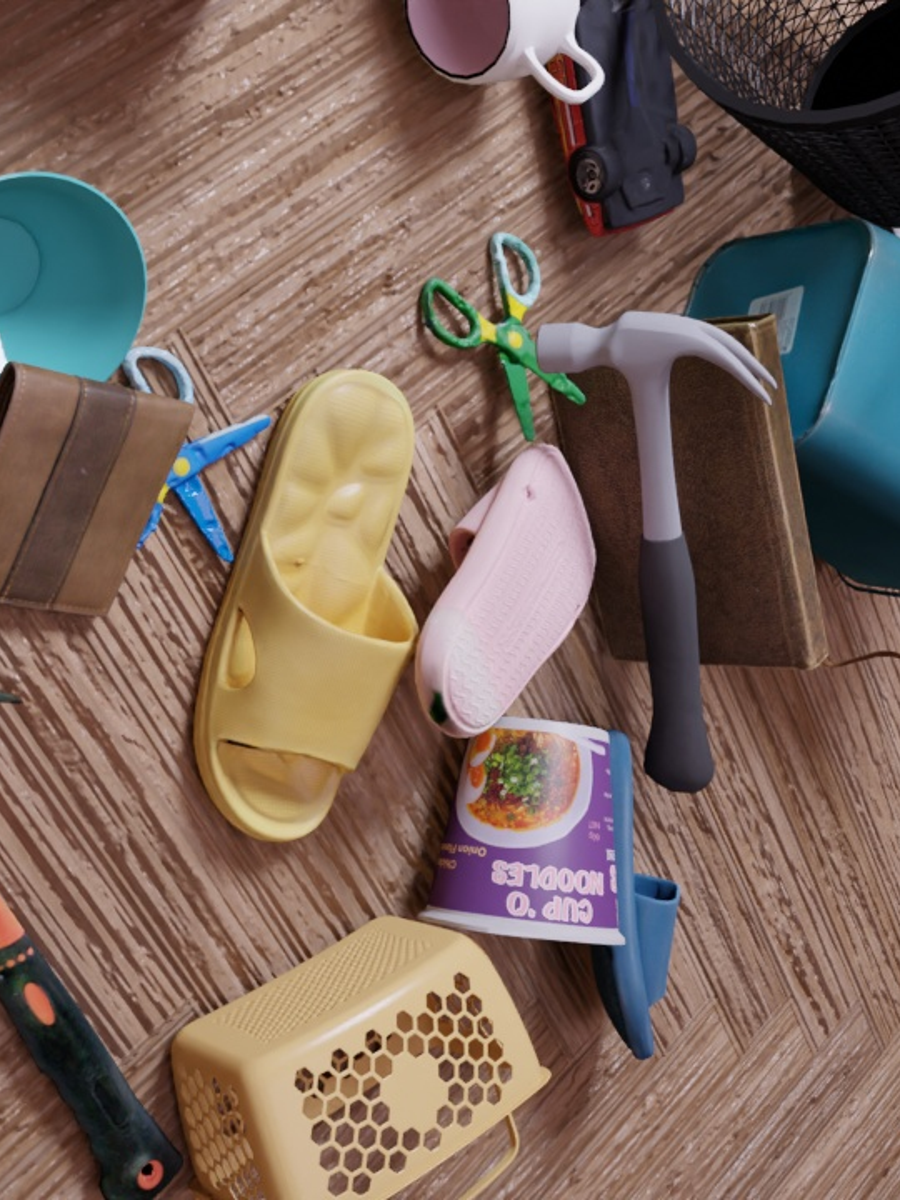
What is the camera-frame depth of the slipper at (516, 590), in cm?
87.8
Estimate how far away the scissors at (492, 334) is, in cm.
90.6
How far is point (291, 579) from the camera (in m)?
0.783
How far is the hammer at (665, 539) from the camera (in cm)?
89.7
